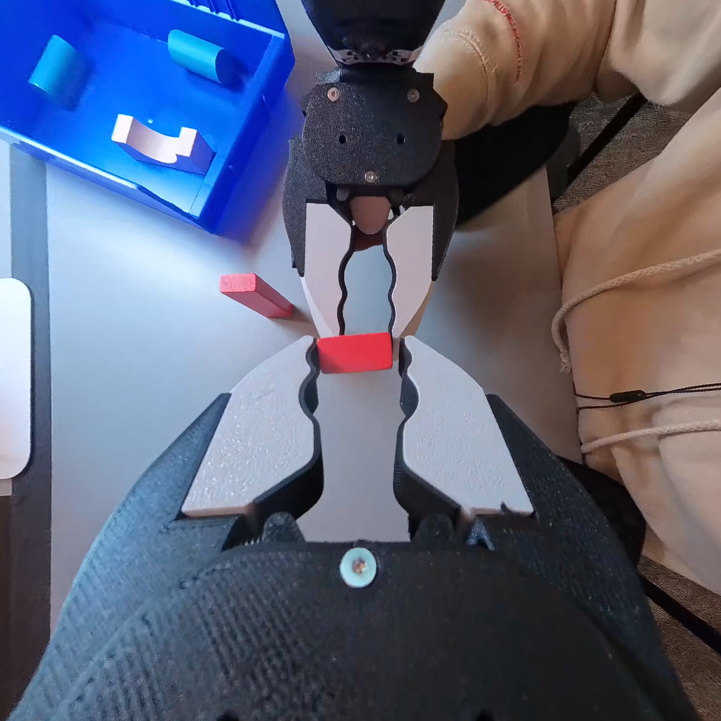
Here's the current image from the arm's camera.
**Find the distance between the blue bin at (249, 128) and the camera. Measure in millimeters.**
Around 298 mm.

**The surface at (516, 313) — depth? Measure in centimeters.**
The depth is 30.6 cm.

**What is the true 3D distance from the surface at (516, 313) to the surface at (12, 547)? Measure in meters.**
0.596 m

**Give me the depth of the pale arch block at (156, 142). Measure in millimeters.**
Somewhere near 335 mm.

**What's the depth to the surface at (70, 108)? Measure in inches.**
Depth: 14.1 in.

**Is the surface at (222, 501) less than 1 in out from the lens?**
nope

